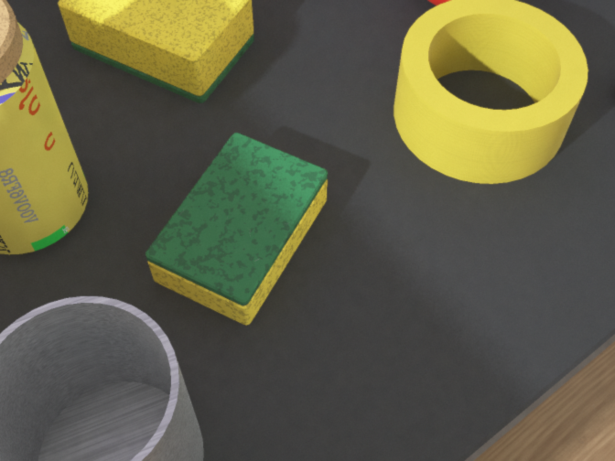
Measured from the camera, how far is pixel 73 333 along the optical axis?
34.7 cm

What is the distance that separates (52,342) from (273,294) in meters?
0.125

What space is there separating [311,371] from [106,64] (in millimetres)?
250

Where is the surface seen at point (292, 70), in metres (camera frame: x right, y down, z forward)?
(-0.010, -0.103, 0.518)

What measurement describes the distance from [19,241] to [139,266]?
0.064 meters

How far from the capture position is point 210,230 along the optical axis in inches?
16.46

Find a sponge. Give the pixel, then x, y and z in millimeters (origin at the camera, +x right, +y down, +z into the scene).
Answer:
(238, 227), at (-36, -2, 419)

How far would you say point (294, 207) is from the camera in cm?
42.6

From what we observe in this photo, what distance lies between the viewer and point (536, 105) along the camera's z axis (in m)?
0.440

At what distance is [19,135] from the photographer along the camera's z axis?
37.1 centimetres

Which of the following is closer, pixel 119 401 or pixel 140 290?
pixel 119 401

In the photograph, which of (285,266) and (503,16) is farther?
(503,16)

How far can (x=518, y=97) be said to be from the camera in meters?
0.507

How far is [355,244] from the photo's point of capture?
44.8 centimetres

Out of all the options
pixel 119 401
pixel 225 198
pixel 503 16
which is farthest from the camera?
pixel 503 16

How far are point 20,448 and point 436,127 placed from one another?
0.879 ft

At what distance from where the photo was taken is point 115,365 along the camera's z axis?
1.253 feet

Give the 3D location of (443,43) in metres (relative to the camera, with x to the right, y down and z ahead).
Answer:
(0.083, -0.114, 0.488)
